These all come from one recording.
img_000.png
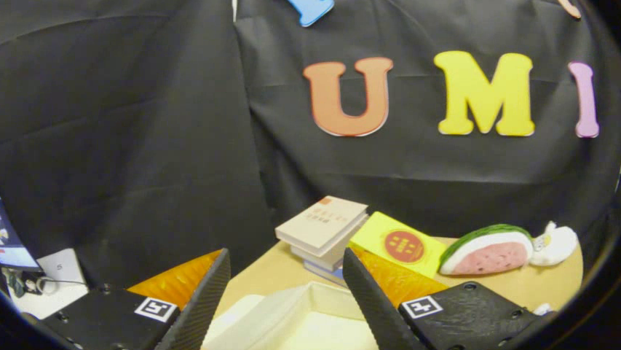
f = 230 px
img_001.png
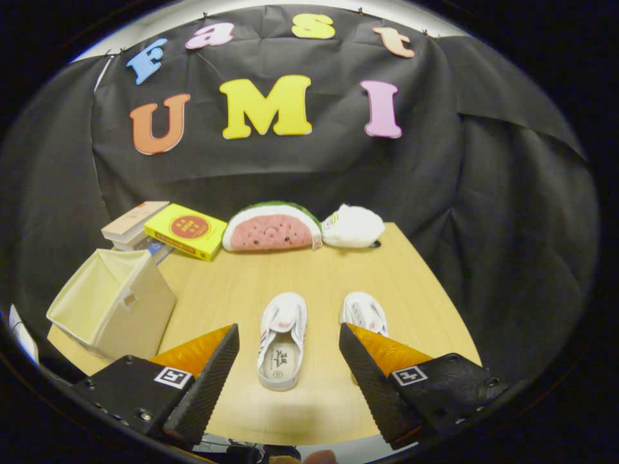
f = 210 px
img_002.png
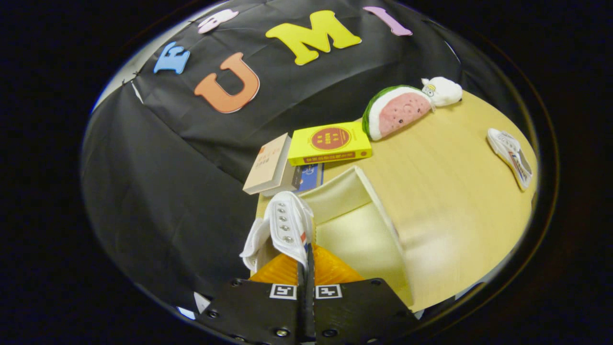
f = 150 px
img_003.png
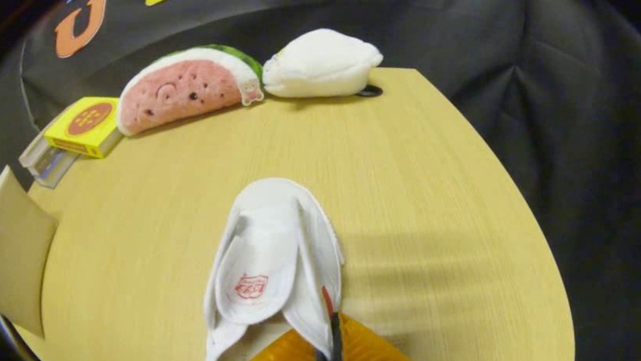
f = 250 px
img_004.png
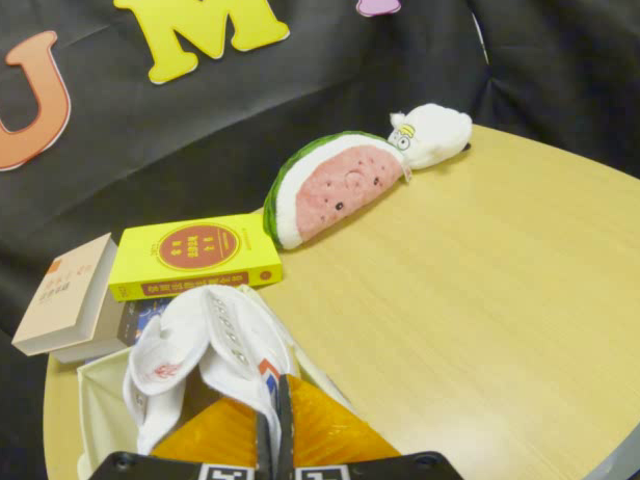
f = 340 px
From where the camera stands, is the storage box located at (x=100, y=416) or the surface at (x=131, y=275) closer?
the storage box located at (x=100, y=416)

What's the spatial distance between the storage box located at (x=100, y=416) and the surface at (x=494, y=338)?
42 cm

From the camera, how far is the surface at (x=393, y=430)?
29 cm

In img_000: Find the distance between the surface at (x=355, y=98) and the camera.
77 cm

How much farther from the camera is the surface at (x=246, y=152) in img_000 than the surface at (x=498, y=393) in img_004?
70 cm

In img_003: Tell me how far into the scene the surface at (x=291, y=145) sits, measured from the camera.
31 cm

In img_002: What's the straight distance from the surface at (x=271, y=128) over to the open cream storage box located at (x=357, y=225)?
64 cm

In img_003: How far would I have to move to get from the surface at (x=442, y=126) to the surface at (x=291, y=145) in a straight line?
21 cm

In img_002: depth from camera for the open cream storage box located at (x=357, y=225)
34 cm

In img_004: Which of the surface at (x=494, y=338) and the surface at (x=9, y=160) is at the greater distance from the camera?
the surface at (x=9, y=160)

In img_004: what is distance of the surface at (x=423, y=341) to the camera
37 cm

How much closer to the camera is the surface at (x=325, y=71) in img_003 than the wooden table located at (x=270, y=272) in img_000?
31 cm

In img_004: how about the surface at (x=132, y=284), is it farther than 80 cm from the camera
no

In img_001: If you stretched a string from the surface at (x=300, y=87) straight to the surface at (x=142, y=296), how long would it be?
89 cm

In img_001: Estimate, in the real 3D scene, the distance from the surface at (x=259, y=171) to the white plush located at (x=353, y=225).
44 cm

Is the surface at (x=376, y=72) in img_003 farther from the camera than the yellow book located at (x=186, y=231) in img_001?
no

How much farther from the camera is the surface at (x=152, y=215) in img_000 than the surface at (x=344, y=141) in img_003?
41 cm

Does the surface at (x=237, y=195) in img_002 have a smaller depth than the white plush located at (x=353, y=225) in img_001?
no

